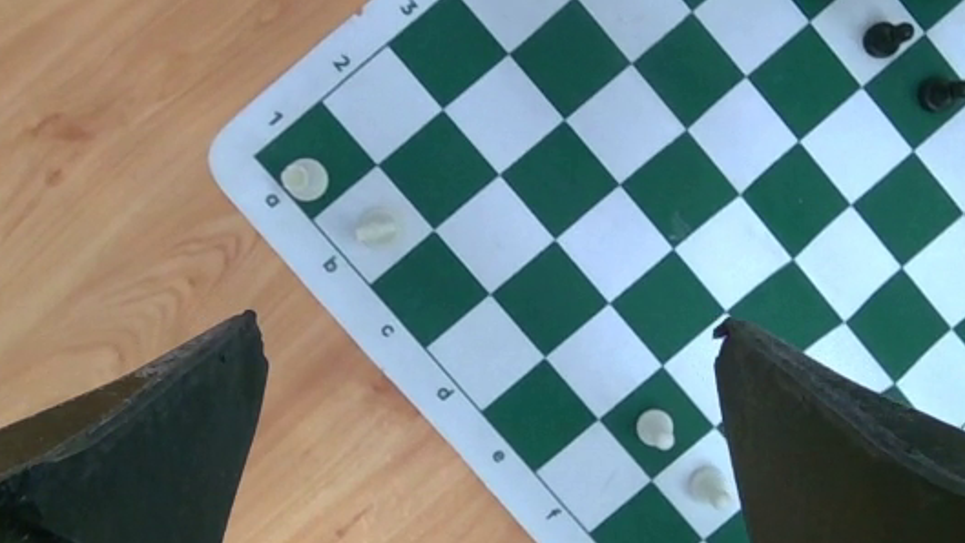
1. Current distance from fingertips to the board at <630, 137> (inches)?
8.4 in.
